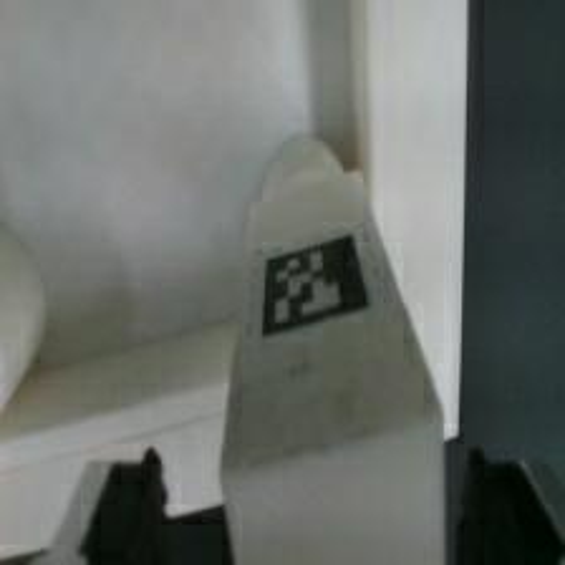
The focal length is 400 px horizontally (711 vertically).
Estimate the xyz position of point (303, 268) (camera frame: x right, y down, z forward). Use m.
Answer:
(0.004, -0.001, 0.088)

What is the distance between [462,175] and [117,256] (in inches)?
4.75

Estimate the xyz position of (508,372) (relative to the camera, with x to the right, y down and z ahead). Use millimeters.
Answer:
(93, 22, 167)

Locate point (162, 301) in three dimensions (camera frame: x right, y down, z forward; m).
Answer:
(-0.048, 0.005, 0.154)

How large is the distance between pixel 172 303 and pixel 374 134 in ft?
0.279

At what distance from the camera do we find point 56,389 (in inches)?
5.85

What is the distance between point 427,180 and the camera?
11.8cm

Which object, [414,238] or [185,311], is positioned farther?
[185,311]

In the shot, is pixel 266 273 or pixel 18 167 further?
pixel 18 167

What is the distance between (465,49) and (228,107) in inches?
2.97

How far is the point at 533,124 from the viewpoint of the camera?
145 millimetres

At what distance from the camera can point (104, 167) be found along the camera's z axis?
0.470 ft

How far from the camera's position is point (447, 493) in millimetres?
180

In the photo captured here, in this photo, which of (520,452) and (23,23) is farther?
(520,452)

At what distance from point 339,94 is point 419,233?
0.040 m

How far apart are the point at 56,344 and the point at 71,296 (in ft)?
0.046

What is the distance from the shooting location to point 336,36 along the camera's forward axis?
134mm

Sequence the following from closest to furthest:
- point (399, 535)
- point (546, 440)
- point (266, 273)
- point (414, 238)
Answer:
point (399, 535) < point (266, 273) < point (414, 238) < point (546, 440)

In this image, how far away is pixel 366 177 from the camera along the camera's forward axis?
0.122 m

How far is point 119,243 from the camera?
14.9 centimetres

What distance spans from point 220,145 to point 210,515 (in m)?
0.096

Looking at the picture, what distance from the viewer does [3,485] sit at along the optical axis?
138 millimetres

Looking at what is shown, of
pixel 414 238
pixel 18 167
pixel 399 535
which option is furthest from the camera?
pixel 18 167
